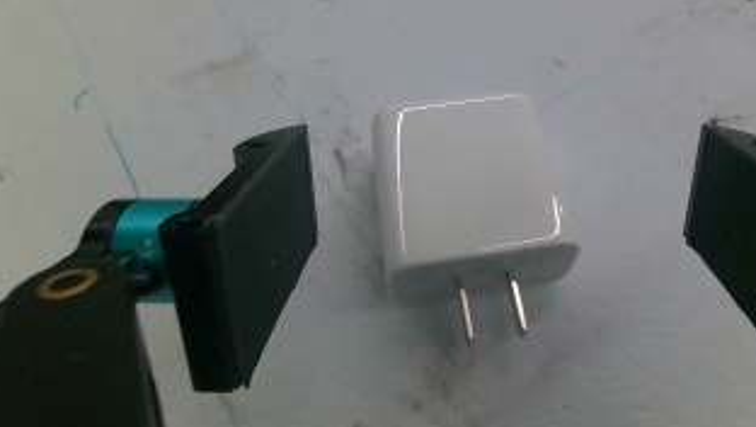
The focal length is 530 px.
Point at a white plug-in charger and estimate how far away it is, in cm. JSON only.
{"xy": [476, 231], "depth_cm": 12.3}
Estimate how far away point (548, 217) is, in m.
0.13
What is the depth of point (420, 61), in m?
0.19
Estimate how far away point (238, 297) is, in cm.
7.5
